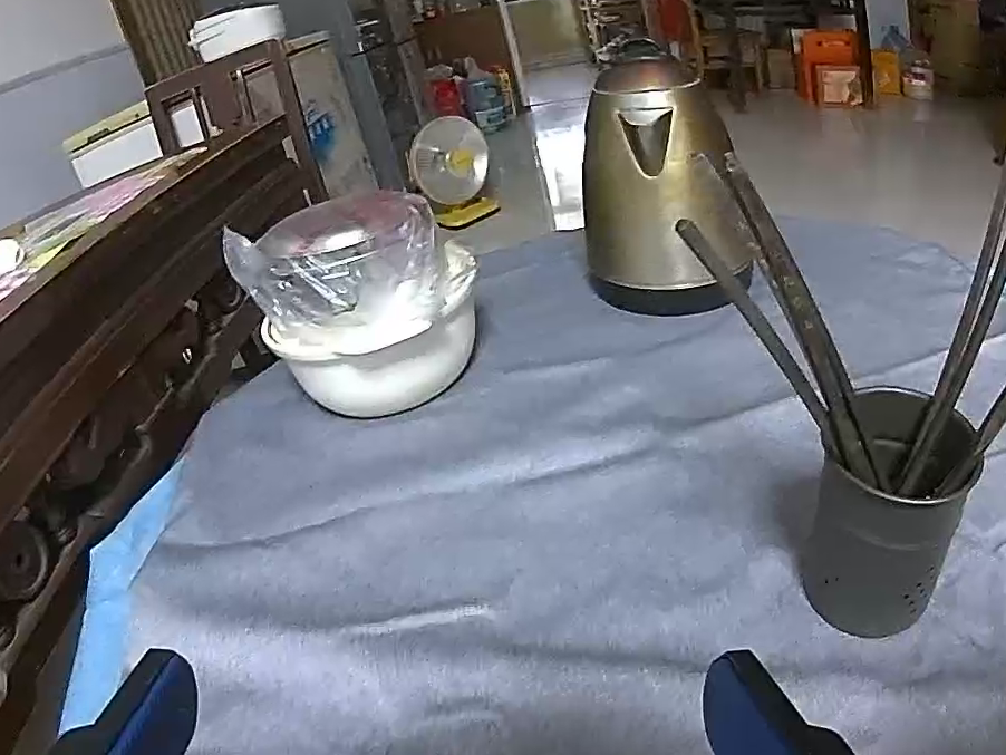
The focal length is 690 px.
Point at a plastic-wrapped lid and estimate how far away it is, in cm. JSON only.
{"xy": [349, 276], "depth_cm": 47.0}
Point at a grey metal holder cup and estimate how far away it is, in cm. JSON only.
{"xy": [877, 548], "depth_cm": 25.7}
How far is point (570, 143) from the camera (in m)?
3.249
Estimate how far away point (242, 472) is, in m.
0.539
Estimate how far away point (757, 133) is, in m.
2.848
